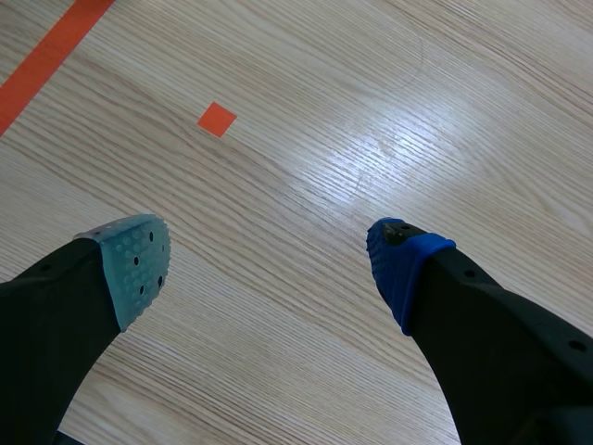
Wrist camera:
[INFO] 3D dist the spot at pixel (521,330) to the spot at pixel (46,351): 4 inches.
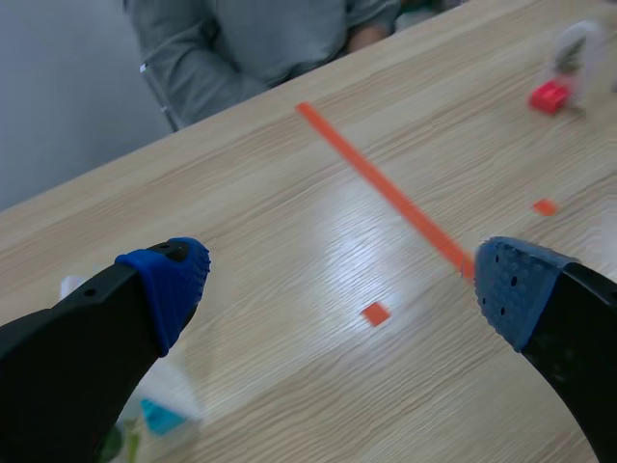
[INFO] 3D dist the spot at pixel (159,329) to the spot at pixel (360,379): 10 inches.
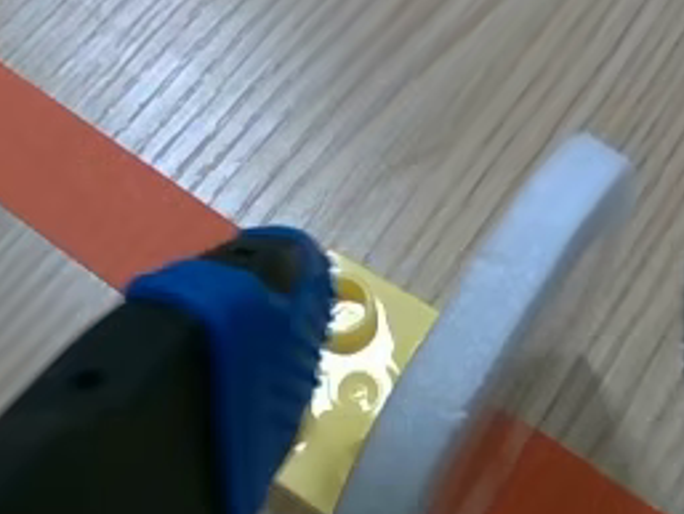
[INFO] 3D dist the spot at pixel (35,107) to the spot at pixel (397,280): 3 inches.
